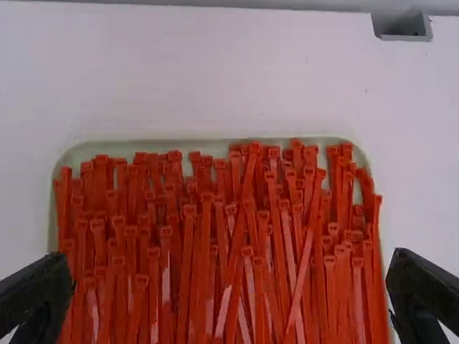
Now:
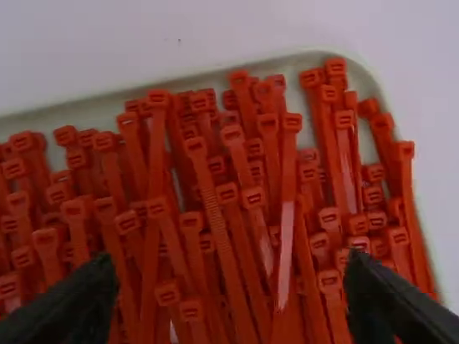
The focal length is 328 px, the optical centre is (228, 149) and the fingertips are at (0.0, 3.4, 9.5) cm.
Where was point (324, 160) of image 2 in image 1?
[334, 197]
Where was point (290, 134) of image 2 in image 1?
[319, 179]
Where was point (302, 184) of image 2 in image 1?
[321, 207]
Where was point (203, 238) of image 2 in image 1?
[268, 226]
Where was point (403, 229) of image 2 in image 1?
[370, 241]
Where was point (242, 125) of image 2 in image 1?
[295, 170]
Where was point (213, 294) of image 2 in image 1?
[268, 258]
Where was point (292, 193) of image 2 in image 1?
[316, 211]
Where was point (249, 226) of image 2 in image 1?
[292, 224]
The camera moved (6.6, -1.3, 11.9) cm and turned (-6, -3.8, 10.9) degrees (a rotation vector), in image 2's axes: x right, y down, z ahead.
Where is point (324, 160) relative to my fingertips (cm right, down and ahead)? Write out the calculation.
In image 1: (334, 197)
Lens distortion: small
Without the rotation = (334, 197) rotated by (6, 3.8, -10.9) degrees = (362, 140)
Parallax in x = 362 − 324 = 38 px
Pixels from centre = 362 − 228 = 134 px
Depth = (focal length × move right − pixels from centre × move ahead) / parallax = (328 × 6.6 − 134 × 11.9) / 38 = (2164.8 − 1594.6) / 38 = 570.2 / 38 = 15.0 cm
Right of the camera = (x − centre x) × depth / focal length = (324 − 228) × 15.0 / 328 = 4.4 cm
Down from the camera = (y − centre y) × depth / focal length = (160 − 149) × 15.0 / 328 = 0.5 cm
Offset = (right, down, depth) − fingertips = (4.4, 0.5, 15.0) − (0.0, 3.4, 9.5) = (4.4, -2.9, 5.5) cm
Between the fingers? no
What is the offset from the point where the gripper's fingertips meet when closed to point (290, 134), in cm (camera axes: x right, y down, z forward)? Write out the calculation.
In image 1: (319, 179)
Lens distortion: small
Without the rotation = (319, 179) rotated by (6, 3.8, -10.9) degrees = (344, 125)
Parallax in x = 344 − 290 = 54 px
Pixels from centre = 344 − 228 = 116 px
Depth = (focal length × move right − pixels from centre × move ahead) / parallax = (328 × 6.6 − 116 × 11.9) / 54 = (2164.8 − 1380.4) / 54 = 784.4 / 54 = 14.5 cm
Right of the camera = (x − centre x) × depth / focal length = (290 − 228) × 14.5 / 328 = 2.7 cm
Down from the camera = (y − centre y) × depth / focal length = (134 − 149) × 14.5 / 328 = -0.7 cm
Offset = (right, down, depth) − fingertips = (2.7, -0.7, 14.5) − (0.0, 3.4, 9.5) = (2.7, -4.1, 5.0) cm
Between the fingers? no
